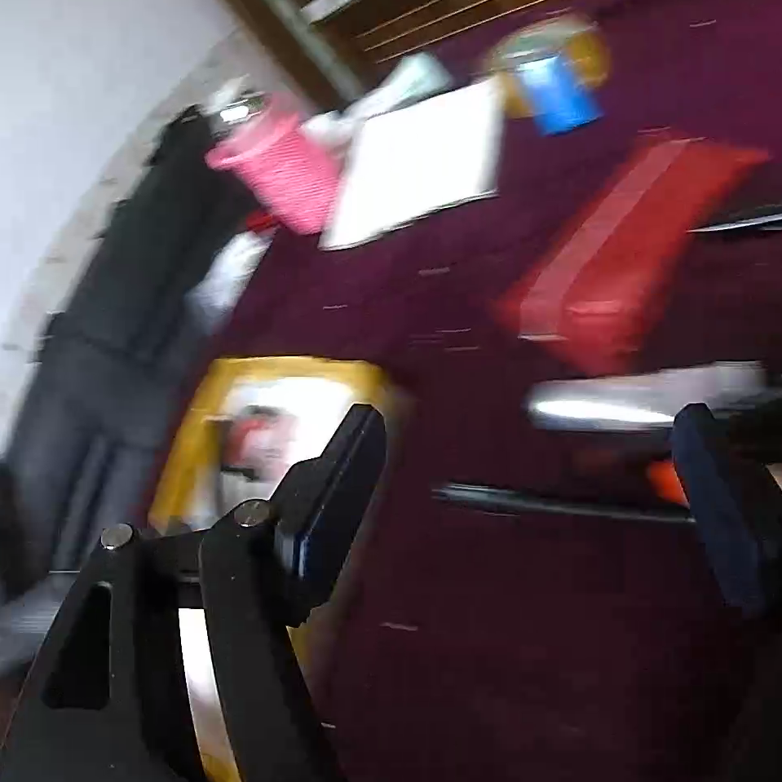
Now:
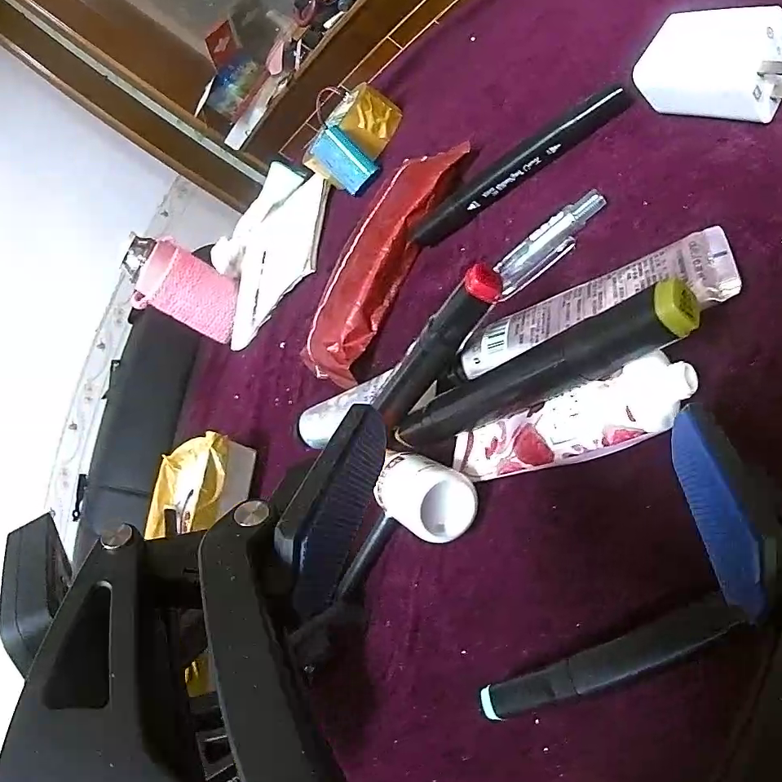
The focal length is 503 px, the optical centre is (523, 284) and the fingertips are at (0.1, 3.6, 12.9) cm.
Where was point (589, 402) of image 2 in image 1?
out of view
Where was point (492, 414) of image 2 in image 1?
out of view
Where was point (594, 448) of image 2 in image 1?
out of view
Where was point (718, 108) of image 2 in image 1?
out of view
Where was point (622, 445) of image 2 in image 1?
out of view
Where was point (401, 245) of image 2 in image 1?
[684, 232]
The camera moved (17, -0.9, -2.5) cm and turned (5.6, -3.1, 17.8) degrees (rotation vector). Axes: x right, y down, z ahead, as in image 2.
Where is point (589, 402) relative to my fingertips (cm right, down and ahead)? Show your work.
Same point in image 1: out of view, so can't triangulate
Estimated depth ~ 14.1 cm
Right of the camera = (x - centre x) * depth / focal length = (589 - 523) * 14.1 / 503 = 1.9 cm
Down from the camera = (y - centre y) * depth / focal length = (402 - 284) * 14.1 / 503 = 3.3 cm
From the fingertips = (right, down, depth) - fingertips = (1.9, 3.3, 14.1) - (0.1, 3.6, 12.9) = (1.8, -0.3, 1.2) cm
Would the fingertips close on that exact spot? maybe
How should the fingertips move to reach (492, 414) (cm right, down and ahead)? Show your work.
Same point in image 1: out of view, so can't triangulate
Estimated depth ~ 16.4 cm
Right of the camera ~ -1.0 cm
Down from the camera ~ 4.4 cm
From the fingertips = (right, down, depth) - fingertips = (-1.0, 4.4, 16.4) - (0.1, 3.6, 12.9) = (-1.1, 0.8, 3.5) cm
Would the fingertips close on that exact spot? no
